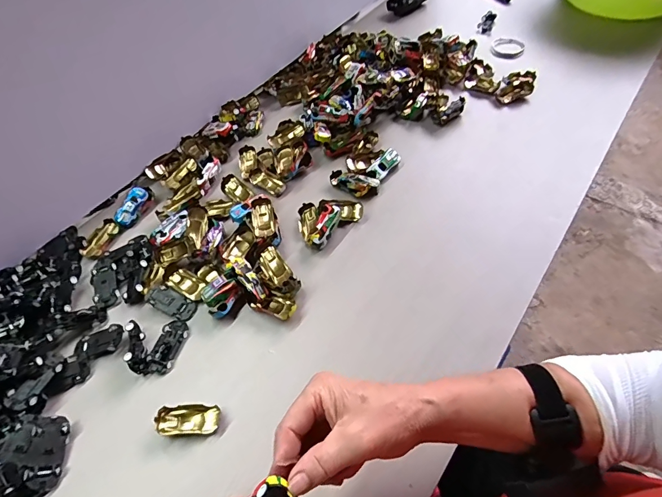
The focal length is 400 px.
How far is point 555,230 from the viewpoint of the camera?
540 millimetres

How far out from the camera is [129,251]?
1.787 feet

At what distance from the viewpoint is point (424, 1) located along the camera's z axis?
0.901 m

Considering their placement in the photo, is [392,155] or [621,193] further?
[621,193]

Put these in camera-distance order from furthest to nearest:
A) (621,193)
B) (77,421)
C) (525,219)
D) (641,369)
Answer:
(621,193) → (525,219) → (77,421) → (641,369)

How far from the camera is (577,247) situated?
4.506 ft

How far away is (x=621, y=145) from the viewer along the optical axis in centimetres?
161.9

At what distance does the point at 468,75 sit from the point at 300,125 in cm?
33.9

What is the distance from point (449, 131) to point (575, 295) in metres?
0.900

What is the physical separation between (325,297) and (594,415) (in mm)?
297

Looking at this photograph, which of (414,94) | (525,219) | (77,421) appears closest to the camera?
(77,421)

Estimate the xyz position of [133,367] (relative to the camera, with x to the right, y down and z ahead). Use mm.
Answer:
(-221, 133, 443)

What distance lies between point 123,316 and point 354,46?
61.1 cm

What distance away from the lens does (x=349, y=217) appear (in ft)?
1.835

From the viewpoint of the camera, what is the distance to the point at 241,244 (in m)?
0.536

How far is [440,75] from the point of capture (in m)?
0.743

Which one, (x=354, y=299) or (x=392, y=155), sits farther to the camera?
(x=392, y=155)

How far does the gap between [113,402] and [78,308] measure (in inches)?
5.71

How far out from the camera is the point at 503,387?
31.1 cm

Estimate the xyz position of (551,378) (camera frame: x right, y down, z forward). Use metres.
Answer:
(0.176, 0.103, 0.316)

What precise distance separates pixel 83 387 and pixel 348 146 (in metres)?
0.487

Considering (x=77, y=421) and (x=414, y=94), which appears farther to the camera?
(x=414, y=94)

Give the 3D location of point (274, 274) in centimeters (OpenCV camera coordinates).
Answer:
(-7.1, 3.2, 50.2)
